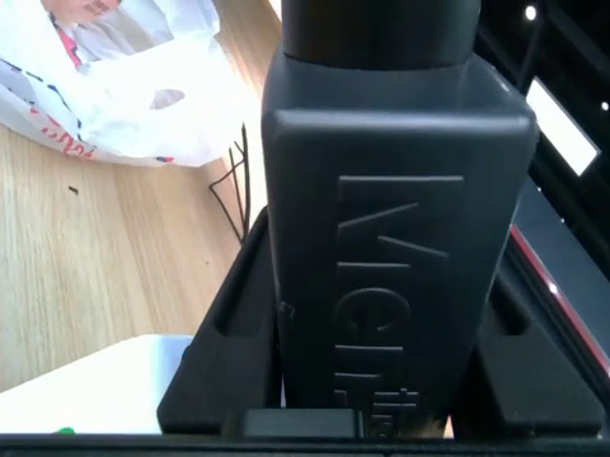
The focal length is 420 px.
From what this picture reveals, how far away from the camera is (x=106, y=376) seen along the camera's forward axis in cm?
11.9

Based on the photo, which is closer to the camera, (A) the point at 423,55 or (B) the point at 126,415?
(A) the point at 423,55

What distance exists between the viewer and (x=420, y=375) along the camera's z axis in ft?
0.25

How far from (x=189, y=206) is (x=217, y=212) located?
0.07 m

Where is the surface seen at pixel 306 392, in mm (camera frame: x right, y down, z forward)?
(1, 32, 80)

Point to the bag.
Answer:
(112,89)

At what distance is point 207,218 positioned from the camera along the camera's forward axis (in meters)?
0.41

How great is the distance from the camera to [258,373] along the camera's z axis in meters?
0.07

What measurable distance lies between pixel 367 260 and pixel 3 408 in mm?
118

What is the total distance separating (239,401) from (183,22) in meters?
0.39

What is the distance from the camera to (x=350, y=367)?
0.247 ft

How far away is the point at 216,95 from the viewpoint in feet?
0.97

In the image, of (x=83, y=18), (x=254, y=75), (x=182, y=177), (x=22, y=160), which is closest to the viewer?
(x=22, y=160)

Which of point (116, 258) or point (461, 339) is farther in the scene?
point (116, 258)

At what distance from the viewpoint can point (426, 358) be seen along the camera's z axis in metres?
0.07

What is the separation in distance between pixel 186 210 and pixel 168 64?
120mm

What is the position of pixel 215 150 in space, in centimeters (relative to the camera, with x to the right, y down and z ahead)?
(-6.3, -5.5, 29.9)

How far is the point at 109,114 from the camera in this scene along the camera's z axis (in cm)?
20.9
